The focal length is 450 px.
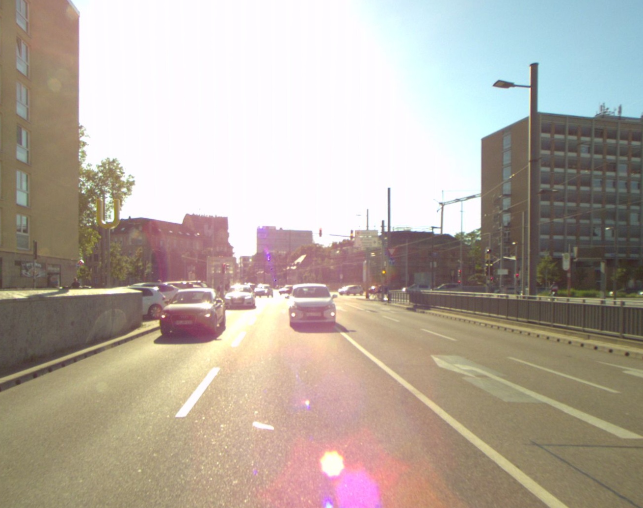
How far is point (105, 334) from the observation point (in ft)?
37.8

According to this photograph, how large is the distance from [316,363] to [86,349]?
18.8ft

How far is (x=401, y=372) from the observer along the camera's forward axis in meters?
8.50

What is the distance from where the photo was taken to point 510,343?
46.2ft

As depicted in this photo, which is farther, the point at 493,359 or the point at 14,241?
the point at 14,241

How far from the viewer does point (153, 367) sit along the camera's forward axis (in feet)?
28.7

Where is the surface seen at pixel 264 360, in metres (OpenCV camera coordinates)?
(-1.29, 2.31, 9.40)

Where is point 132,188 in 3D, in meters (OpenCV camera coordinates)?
(-22.42, -7.50, 50.93)

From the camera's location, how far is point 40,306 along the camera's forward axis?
8.31 metres

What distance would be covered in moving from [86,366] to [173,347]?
2.84m

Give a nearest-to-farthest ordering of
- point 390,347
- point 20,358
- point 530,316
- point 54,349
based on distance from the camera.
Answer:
point 20,358, point 54,349, point 390,347, point 530,316

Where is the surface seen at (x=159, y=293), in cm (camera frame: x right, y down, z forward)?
(-737, 177, 1930)

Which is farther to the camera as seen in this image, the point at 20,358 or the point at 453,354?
the point at 453,354

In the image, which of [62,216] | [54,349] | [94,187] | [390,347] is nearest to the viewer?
[54,349]

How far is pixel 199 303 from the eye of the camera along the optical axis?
1587 centimetres

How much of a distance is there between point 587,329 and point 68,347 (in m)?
13.4

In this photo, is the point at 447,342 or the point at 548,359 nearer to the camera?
the point at 548,359

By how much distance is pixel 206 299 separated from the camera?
48.7 ft

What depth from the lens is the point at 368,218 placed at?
152 ft

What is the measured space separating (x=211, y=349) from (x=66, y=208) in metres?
26.8

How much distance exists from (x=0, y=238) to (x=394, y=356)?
79.8ft

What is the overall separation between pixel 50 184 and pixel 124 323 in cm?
2177

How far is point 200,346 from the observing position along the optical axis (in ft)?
37.9
